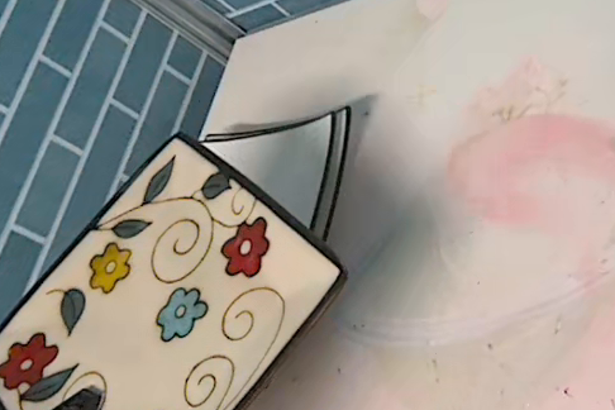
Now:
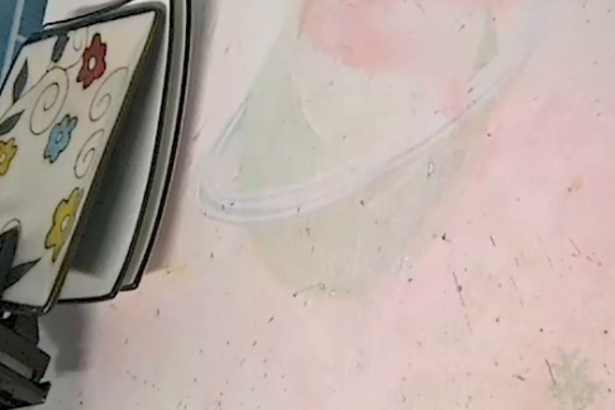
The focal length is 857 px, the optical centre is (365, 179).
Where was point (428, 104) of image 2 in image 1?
[562, 267]
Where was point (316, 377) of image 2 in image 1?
out of view
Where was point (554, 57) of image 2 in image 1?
out of view
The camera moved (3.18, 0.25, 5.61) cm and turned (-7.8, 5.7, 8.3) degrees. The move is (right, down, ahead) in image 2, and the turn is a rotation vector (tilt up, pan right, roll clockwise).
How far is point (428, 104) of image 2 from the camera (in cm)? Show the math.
Same point in image 1: (562, 267)
Lens distortion: small, but non-square pixels can throw off triangulation
Depth by eye ~ 44.6 cm
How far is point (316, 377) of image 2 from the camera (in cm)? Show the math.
Same point in image 1: out of view, so can't triangulate
Depth by eye ~ 45.5 cm
